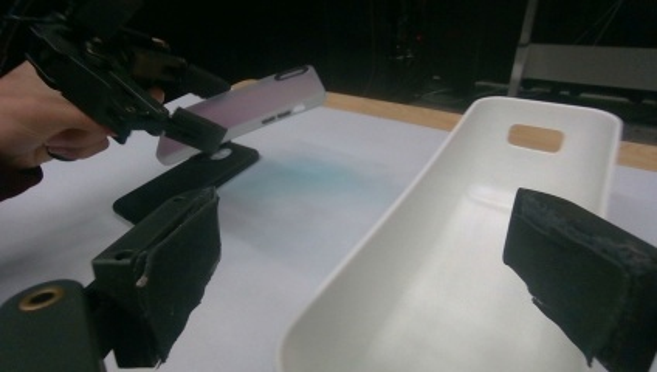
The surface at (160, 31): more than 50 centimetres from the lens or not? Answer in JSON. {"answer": true}
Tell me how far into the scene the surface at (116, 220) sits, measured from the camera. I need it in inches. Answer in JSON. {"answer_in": 14.2}
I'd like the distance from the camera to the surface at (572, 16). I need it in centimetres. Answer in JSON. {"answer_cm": 147.3}
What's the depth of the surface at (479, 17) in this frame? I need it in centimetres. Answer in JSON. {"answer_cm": 151.1}
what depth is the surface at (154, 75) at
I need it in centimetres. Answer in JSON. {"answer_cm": 28.0}
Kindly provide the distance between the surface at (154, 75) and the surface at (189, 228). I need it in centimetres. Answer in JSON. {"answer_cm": 25.4}
